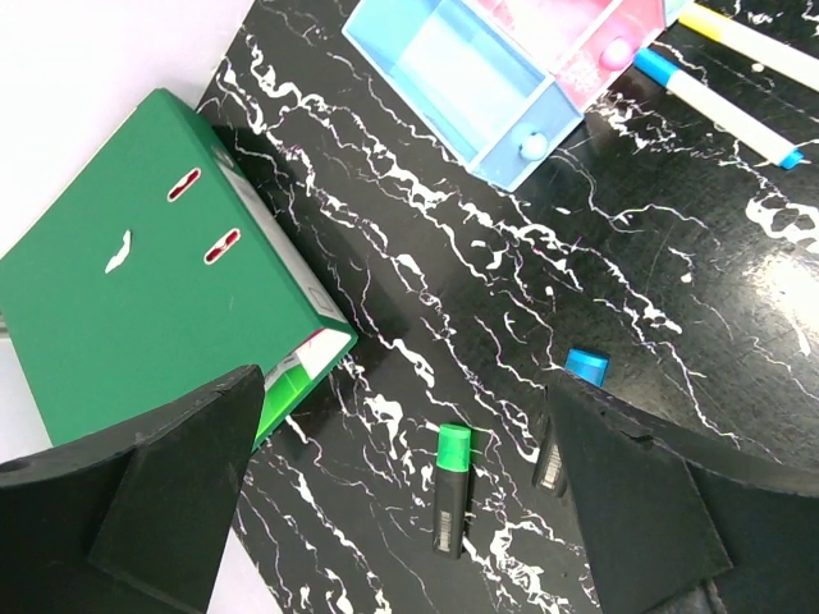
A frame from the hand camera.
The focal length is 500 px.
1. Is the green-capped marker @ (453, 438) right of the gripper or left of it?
Right.
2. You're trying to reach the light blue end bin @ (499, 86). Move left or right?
Right.
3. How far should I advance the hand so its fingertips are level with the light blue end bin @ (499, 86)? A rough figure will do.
30cm.
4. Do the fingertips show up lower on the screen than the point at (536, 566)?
No.
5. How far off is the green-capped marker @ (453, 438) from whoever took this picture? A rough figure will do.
39cm.
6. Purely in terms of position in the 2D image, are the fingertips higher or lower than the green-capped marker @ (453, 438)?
Higher.
